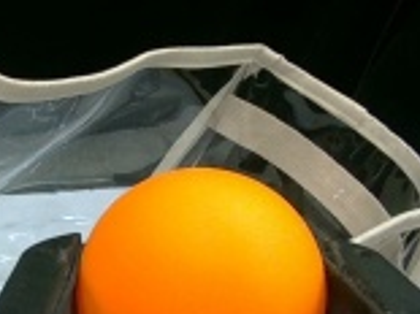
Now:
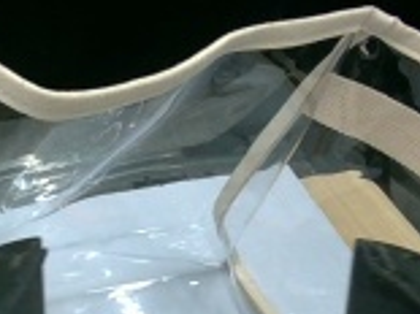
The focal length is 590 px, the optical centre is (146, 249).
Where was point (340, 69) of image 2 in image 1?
[238, 92]
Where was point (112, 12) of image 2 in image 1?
[55, 41]
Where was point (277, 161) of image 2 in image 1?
[187, 164]
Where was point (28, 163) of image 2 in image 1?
out of view
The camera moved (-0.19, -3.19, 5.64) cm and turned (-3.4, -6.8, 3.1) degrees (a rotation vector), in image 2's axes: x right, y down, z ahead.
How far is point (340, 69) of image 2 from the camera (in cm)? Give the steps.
Match in image 1: (238, 92)
Lens distortion: small
Without the rotation = (238, 92) rotated by (3.4, 6.8, -3.1) degrees = (304, 42)
Disparity in x = 304 - 340 = -36 px
Pixels from centre = 304 - 146 = 158 px
Depth = (focal length * move right - pixels from centre * move ahead) / disparity = (590 * (-0.19) - 158 * 5.64) / (-36) = (-112.1 - 891.12) / (-36) = -1003.22 / (-36) = 27.9 cm
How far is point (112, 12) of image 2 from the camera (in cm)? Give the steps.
Match in image 1: (55, 41)
Lens distortion: small
Without the rotation = (55, 41) rotated by (3.4, 6.8, -3.1) degrees = (112, 7)
Disparity in y = 7 - 12 = -5 px, too small to triangulate
Estimated depth ≈ 107.9 cm
